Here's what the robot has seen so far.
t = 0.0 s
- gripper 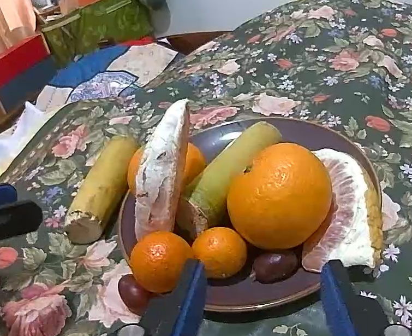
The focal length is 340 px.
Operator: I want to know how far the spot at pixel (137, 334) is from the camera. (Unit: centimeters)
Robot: 7.7 cm
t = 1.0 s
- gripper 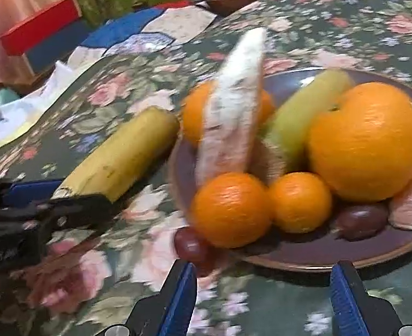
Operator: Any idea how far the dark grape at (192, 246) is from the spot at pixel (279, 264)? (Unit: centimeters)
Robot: 4.7 cm
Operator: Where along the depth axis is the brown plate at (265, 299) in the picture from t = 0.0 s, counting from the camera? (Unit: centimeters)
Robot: 17.3 cm
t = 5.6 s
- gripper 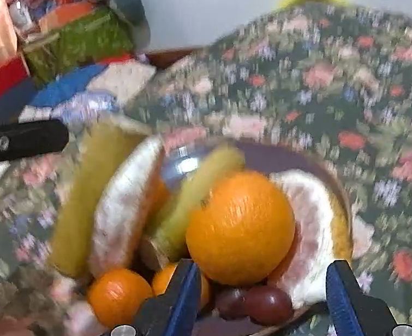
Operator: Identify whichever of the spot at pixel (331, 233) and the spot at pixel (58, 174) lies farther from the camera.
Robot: The spot at pixel (58, 174)
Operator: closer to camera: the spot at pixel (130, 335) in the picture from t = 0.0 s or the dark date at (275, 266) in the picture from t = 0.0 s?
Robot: The spot at pixel (130, 335) in the picture from t = 0.0 s
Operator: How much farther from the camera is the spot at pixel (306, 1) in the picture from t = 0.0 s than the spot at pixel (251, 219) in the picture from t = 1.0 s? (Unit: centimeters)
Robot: 45.8 cm
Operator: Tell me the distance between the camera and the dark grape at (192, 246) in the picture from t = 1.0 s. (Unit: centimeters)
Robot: 17.0 cm
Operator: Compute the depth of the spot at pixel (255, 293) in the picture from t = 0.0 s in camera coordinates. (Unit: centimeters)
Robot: 18.4 cm
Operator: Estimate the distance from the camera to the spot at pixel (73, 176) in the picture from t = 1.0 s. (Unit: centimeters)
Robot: 21.0 cm
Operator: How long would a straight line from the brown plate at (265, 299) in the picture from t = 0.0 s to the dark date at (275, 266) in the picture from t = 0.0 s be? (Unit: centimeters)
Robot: 2.3 cm
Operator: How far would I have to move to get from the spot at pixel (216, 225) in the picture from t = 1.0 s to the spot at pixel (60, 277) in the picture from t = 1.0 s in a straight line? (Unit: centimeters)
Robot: 10.6 cm
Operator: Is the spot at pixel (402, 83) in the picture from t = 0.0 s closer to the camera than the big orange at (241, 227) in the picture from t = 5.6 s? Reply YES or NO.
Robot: NO
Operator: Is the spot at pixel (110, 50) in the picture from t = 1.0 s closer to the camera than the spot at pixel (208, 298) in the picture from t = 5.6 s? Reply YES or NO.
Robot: NO
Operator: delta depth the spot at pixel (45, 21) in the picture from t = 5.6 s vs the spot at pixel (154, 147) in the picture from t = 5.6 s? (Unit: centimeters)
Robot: 123.5 cm
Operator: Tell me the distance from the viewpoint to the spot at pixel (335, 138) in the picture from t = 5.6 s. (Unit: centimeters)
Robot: 30.5 cm
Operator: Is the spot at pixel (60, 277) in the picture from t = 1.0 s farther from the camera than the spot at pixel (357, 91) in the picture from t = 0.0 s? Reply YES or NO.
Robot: NO
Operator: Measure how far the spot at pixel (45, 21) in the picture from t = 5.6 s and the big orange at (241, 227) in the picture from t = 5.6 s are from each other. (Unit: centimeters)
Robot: 169.6 cm
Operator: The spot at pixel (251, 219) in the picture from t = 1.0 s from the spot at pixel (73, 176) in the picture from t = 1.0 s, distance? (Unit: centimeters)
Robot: 12.5 cm
